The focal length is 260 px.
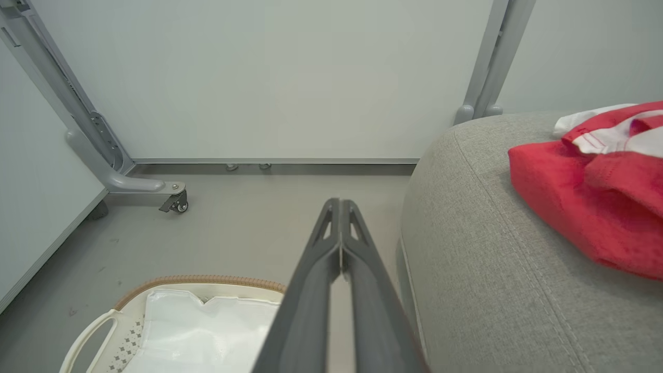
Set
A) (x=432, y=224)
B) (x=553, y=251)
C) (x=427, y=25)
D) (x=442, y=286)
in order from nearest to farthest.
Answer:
1. (x=553, y=251)
2. (x=442, y=286)
3. (x=432, y=224)
4. (x=427, y=25)

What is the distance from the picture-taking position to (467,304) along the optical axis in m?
0.235

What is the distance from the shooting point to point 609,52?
499 mm

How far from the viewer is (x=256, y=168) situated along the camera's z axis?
0.836m

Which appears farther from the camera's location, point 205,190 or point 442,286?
point 205,190

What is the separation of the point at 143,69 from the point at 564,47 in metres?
0.922

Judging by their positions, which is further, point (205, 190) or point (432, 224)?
point (205, 190)

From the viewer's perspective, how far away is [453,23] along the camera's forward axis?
49.2 cm

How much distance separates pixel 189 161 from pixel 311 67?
0.467 meters

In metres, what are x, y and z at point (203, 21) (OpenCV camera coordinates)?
(-0.261, -0.335, 0.506)

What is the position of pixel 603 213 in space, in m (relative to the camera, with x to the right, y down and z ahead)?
(0.183, 0.018, 0.164)

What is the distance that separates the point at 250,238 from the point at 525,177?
22.25 inches

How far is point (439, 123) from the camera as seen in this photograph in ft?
2.092

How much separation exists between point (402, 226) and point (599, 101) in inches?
22.73

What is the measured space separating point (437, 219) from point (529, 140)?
138 mm

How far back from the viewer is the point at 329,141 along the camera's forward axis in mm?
690

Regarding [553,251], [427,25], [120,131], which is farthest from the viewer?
[120,131]

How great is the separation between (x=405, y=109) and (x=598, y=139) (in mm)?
449

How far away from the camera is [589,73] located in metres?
0.531

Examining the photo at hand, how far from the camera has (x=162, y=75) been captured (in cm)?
58.4

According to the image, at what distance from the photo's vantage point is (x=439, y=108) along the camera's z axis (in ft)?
2.001

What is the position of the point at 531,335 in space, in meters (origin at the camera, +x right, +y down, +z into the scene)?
(0.144, 0.108, 0.179)

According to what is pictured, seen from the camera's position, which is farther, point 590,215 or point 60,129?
point 60,129
